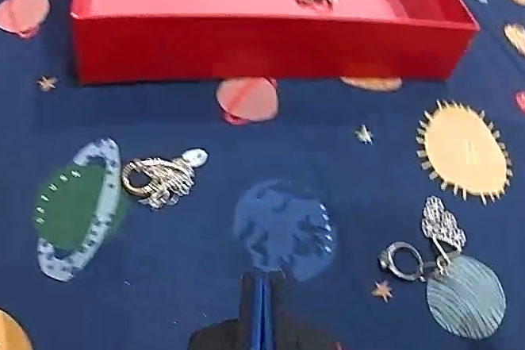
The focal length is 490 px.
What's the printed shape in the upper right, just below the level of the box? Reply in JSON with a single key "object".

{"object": "yellow sun print"}

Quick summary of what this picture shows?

A gripper points over a dark blue space-print cloth with two small clumps of jewelry-like items on it and a red box at the top.

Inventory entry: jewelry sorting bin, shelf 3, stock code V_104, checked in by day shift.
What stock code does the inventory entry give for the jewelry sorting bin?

The stock code is V_104.

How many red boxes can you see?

There is one red box.

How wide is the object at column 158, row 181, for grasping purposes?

1.4 inches.

